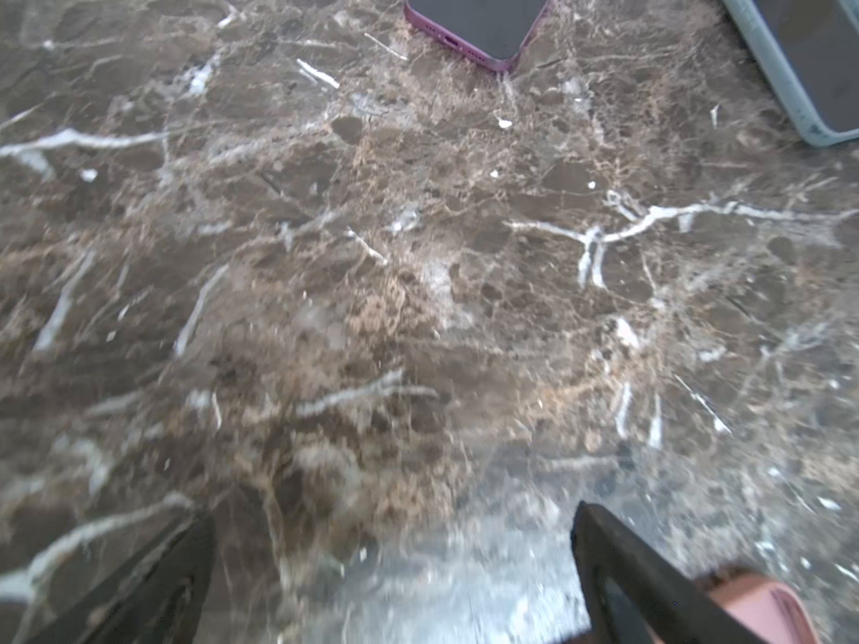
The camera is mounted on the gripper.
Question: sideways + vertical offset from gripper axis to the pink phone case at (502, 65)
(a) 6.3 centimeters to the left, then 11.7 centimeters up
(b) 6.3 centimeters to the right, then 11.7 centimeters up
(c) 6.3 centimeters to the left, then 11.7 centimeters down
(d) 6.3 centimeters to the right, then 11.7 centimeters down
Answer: b

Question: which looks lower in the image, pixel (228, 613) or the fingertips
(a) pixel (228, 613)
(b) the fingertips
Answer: a

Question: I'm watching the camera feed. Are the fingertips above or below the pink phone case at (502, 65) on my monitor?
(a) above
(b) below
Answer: b

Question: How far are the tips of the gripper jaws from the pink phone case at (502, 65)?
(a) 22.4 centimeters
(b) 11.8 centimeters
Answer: a

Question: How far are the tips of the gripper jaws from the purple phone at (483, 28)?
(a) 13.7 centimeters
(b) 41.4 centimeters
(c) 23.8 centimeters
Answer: c

